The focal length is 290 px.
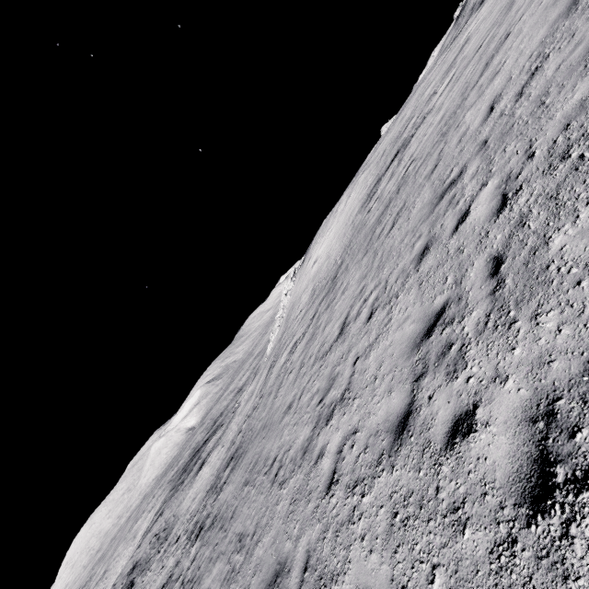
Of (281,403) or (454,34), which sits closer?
(281,403)

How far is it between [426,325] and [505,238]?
1814 millimetres

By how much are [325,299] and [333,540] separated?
11579 millimetres

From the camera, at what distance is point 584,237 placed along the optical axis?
3.17m

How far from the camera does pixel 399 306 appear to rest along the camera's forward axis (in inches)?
263

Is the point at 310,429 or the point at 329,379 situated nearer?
the point at 310,429

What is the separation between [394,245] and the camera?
30.5 ft

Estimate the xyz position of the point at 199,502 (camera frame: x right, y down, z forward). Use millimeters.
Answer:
(-7778, 16946, 24047)

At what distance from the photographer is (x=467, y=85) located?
10789mm

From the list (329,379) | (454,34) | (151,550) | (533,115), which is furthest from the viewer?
(151,550)

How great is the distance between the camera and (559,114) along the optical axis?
4.63 metres

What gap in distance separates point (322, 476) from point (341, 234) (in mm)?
16657

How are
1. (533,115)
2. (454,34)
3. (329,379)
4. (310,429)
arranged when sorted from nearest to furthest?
(533,115), (310,429), (329,379), (454,34)

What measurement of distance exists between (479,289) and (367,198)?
1568 cm

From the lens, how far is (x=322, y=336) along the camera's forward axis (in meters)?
12.3

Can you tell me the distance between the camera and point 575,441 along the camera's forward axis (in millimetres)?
2363

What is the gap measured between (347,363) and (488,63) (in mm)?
10838

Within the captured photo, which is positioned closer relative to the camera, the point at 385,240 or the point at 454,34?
the point at 385,240

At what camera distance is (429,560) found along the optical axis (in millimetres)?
3037

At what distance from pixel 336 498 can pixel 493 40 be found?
15.4m

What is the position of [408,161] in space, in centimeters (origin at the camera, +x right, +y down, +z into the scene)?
(532, -622, 1377)

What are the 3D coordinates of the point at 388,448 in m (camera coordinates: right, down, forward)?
(1.46, 2.39, 4.56)

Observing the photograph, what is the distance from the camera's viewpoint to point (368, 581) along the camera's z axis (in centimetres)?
366
